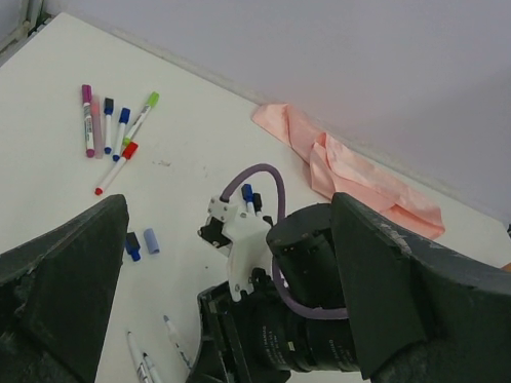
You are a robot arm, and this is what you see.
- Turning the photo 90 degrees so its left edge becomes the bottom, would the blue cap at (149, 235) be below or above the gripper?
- Below.
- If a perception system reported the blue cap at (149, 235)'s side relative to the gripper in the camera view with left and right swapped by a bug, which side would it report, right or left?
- Right.
